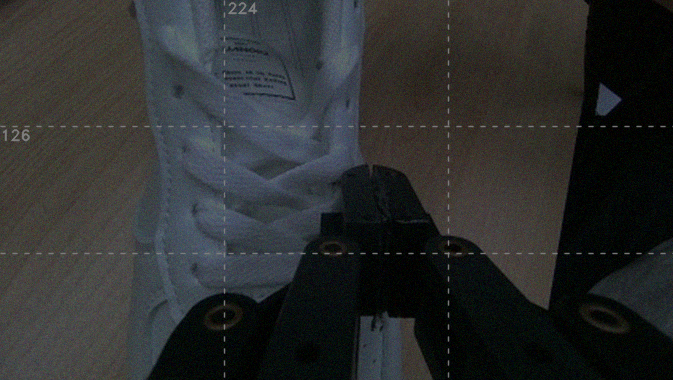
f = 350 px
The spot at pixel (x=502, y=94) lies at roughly 27.0 centimetres from the camera.
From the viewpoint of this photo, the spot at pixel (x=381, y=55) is 24.4 centimetres away.
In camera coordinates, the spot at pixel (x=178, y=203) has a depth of 9.5 centimetres.
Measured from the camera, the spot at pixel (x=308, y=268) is 6.7 centimetres away.
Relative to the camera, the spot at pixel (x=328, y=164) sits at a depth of 10.4 centimetres.
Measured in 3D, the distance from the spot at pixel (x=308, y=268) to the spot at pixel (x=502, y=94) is 26.0 centimetres.
